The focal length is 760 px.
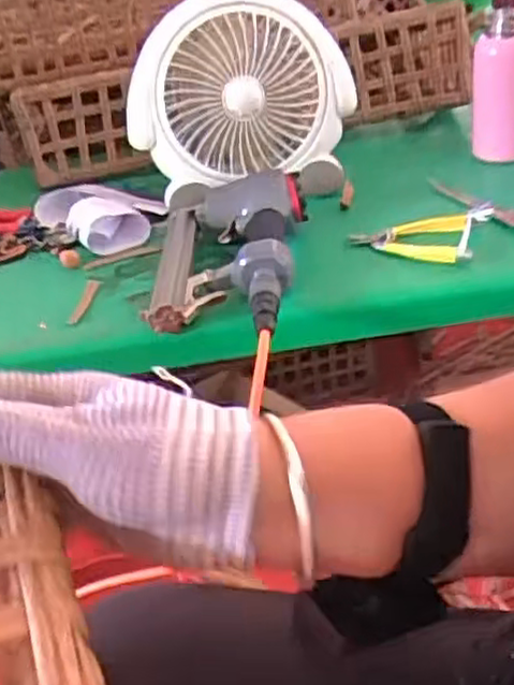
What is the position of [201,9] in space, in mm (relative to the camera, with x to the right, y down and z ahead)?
(-57, -340, 780)

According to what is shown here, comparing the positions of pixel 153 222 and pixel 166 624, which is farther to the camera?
pixel 153 222

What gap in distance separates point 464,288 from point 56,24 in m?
0.837

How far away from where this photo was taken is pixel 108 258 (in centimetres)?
86.0

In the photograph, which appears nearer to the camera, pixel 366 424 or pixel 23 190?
pixel 366 424

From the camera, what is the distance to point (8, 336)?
74.3 centimetres

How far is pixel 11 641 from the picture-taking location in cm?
23.5

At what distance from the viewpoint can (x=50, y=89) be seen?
3.316ft

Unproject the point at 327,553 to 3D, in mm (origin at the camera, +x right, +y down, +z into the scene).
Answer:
(27, 81, 290)

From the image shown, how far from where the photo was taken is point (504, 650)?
1.317ft

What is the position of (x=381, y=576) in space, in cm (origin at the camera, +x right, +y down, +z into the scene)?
(5.1, 9.5, 30.8)

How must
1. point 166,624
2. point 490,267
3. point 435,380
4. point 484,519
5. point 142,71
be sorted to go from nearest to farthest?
1. point 484,519
2. point 166,624
3. point 490,267
4. point 142,71
5. point 435,380

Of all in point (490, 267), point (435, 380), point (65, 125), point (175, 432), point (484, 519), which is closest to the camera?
point (175, 432)

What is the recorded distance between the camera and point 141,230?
2.817 feet

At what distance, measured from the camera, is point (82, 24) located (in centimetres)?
119.8

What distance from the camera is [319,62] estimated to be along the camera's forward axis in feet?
2.687

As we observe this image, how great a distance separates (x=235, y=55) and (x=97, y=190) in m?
0.244

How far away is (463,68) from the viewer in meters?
0.992

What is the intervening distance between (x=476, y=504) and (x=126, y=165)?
2.750ft

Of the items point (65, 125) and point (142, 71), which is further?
point (65, 125)

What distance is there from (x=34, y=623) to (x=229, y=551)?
7.4cm

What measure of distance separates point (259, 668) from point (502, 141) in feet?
2.679

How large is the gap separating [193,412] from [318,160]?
64.5cm
